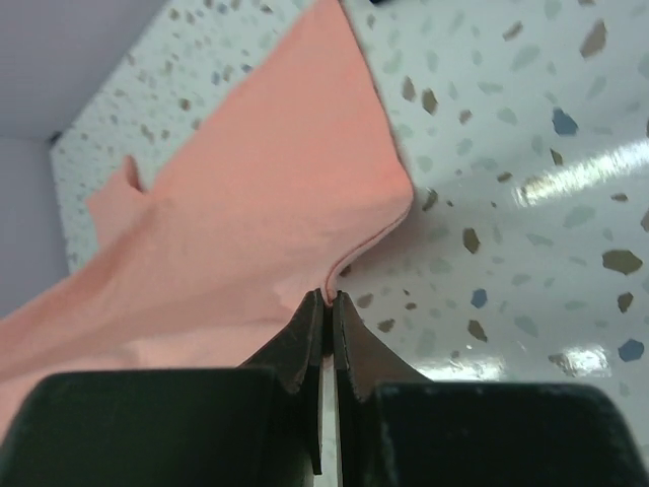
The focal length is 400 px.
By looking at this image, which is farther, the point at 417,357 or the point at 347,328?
the point at 417,357

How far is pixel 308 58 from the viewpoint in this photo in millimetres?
395

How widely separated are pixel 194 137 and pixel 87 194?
36.4 cm

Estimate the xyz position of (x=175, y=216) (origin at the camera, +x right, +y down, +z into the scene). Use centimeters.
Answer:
(-20.0, -4.2, 50.7)

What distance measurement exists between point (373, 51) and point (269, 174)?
15.7 cm

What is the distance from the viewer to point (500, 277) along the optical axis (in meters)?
0.30

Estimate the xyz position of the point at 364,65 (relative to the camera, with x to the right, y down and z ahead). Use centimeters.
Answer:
(2.9, -16.6, 35.9)

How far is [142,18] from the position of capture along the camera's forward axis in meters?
0.58

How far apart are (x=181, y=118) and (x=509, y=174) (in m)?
0.44

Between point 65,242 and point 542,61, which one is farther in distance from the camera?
point 65,242

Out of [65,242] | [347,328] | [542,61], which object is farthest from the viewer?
[65,242]

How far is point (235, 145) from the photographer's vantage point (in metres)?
0.46

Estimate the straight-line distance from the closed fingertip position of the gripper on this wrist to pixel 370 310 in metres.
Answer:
0.23

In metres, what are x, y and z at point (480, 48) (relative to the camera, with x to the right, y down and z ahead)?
(0.112, -0.153, 0.300)

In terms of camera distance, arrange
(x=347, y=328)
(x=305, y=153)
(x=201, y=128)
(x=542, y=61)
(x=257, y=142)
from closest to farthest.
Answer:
(x=347, y=328), (x=542, y=61), (x=305, y=153), (x=257, y=142), (x=201, y=128)

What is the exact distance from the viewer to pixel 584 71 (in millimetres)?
260

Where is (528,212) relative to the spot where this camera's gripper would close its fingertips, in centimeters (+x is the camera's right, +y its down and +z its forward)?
(14.3, -4.5, 13.6)

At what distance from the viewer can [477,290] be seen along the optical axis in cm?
31.1

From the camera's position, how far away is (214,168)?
1.557ft

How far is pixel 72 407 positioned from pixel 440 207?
1.041 ft

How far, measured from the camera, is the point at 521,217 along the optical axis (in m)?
0.29

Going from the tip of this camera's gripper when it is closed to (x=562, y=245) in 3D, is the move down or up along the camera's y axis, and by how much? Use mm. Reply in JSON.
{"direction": "up", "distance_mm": 21}

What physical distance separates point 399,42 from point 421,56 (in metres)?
0.03

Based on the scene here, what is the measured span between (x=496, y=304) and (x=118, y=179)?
61.3 cm

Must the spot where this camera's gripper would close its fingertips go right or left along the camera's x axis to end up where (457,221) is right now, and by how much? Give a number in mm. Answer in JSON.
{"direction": "right", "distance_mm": 101}

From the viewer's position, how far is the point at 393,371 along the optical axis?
0.03 metres

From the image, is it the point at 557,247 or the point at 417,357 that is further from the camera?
the point at 417,357
